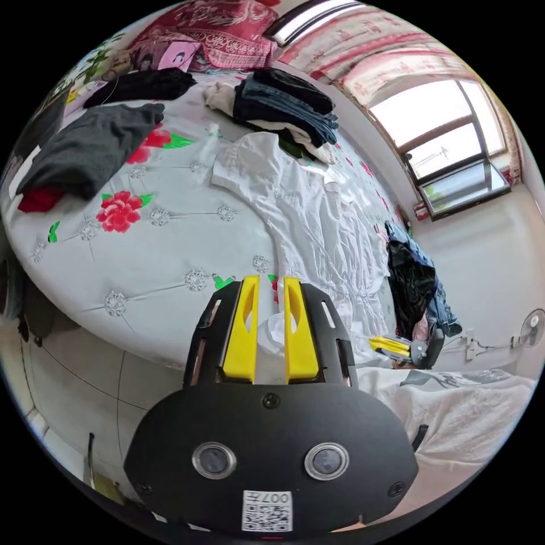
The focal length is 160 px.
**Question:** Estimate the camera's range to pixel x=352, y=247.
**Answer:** The depth is 49.4 cm.

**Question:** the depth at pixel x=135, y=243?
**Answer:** Around 18.2 cm.

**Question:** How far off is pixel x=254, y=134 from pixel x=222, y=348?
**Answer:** That's roughly 44.2 cm.

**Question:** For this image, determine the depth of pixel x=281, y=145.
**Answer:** Maybe 45.5 cm.

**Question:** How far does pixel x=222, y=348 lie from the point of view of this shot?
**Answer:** It's roughly 6.9 cm from the lens.

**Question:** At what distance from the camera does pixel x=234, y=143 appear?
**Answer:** 31.6 cm, roughly.

